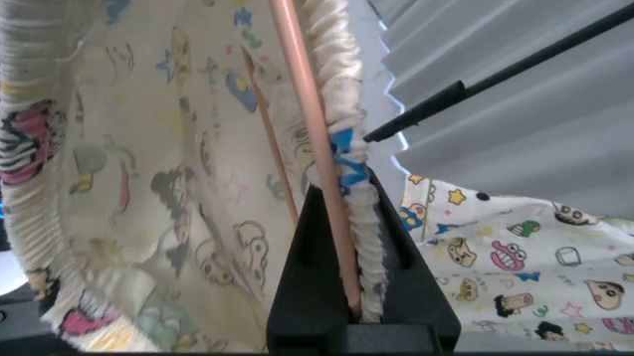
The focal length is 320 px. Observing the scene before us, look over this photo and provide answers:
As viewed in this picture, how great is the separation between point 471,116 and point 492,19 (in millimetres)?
368

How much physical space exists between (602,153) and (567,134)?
110 millimetres

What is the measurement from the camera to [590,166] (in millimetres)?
950

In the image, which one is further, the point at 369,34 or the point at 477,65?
the point at 369,34

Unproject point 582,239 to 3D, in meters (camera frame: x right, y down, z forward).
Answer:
(0.326, 0.075, 0.389)

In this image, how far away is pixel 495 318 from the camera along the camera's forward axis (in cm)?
55.4

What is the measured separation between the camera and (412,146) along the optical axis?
1.54 meters

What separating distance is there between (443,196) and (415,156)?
1097 millimetres

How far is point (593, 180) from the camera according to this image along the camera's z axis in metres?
0.94

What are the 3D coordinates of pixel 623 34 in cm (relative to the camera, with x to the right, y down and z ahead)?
(85.3, -40.0, 88.5)

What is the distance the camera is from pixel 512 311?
1.749ft

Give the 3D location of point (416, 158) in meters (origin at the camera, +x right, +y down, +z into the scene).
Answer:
(0.469, -0.092, 1.514)

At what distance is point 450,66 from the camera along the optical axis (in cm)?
137.5

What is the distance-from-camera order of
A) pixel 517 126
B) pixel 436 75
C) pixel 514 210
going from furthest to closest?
1. pixel 436 75
2. pixel 517 126
3. pixel 514 210

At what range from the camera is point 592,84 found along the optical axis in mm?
953

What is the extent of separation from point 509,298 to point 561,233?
0.657ft

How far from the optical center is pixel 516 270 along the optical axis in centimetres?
45.7

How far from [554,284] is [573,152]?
706mm

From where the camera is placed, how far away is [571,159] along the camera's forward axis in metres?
0.99

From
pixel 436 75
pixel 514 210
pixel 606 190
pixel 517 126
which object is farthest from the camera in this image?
pixel 436 75

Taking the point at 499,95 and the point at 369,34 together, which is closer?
the point at 499,95

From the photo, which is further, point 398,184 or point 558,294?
point 398,184

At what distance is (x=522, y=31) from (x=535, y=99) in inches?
10.18
